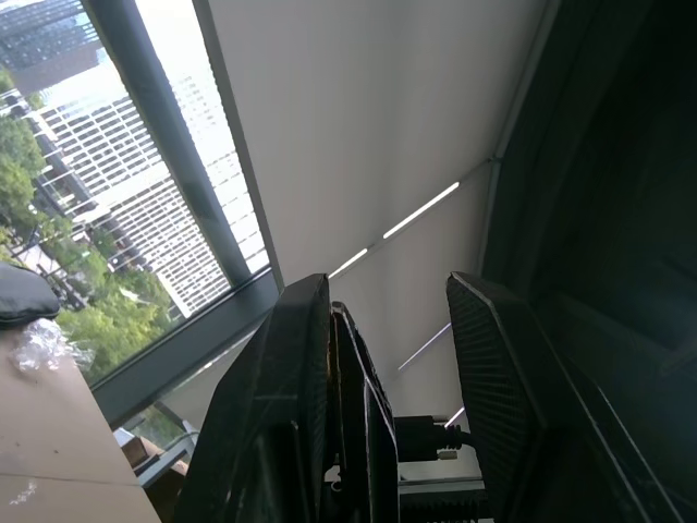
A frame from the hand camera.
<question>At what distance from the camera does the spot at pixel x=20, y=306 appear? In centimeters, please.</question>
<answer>69.0 centimeters</answer>
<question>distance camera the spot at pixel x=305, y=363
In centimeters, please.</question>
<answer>6.8 centimeters</answer>
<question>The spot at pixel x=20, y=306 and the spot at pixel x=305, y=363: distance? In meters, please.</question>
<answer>0.810 meters</answer>
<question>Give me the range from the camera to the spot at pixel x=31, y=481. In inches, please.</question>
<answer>19.4 inches</answer>
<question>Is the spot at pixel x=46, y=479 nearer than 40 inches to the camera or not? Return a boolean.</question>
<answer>true</answer>
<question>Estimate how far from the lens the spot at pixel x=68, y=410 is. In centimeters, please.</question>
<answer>69.8 centimeters</answer>
